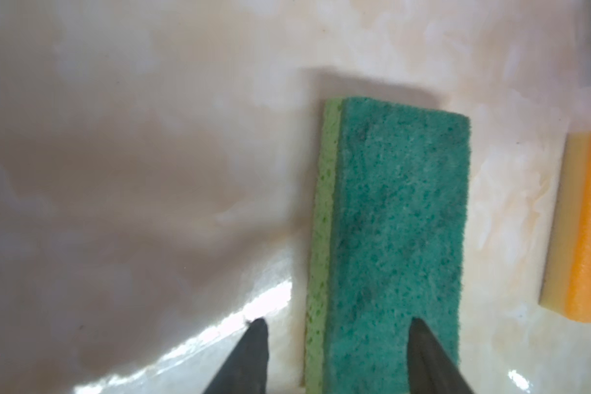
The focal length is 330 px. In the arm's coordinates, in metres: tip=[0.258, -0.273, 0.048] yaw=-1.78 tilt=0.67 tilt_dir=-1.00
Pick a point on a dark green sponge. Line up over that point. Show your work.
Dark green sponge: at (392, 190)
Spot straight below the gripper: (281, 285)
Offset right in the image ≈ 0.038 m
Offset up in the image ≈ 0.036 m
Image right, in the arm's axes = (cos(yaw), sin(yaw)) = (cos(-1.78), sin(-1.78)) = (-0.208, -0.978)
Image up, in the arm's axes = (-sin(yaw), cos(yaw)) = (0.978, -0.208)
Move = offset right × image right + offset up × image up = 0.038 × (-0.208, -0.978) + 0.036 × (0.978, -0.208) = (0.027, -0.045) m
Goal = tip + move = (0.258, -0.273) + (0.027, -0.045) = (0.285, -0.318) m
Length of the move = √(0.027² + (-0.045)²) = 0.052 m
Lined up already (within 0.02 m)? 0.052 ≥ 0.02, so no
